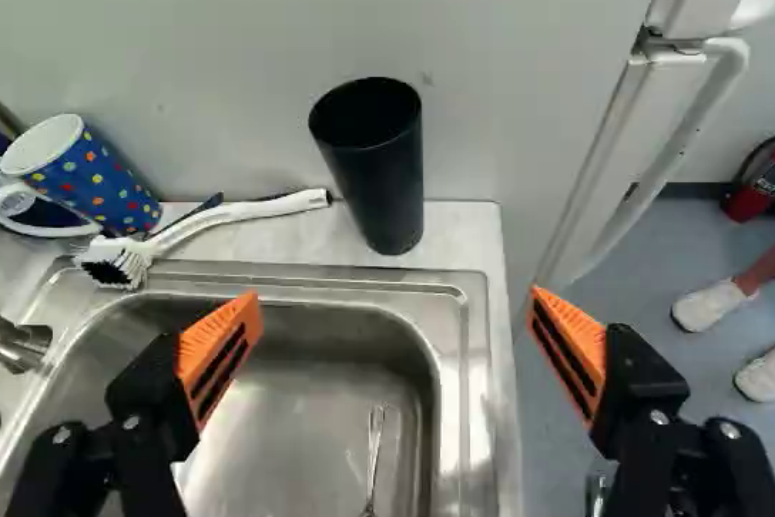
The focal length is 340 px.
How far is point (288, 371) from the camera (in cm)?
49.7
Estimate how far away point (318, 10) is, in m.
0.256
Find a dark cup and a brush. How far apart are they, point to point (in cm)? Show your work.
Dark cup: at (373, 173), depth ≈ 26.3 cm
Brush: at (218, 215), depth ≈ 42.6 cm
Difference in the image plane ≈ 20.4 cm
Depth difference = 42.6 - 26.3 = 16.3 cm
Straight-line distance = √(difference in the image plane² + depth difference²) = √(20.4² + 16.3²) = 26.1 cm
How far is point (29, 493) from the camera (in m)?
0.084
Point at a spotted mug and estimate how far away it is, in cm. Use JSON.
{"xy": [93, 181], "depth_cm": 36.7}
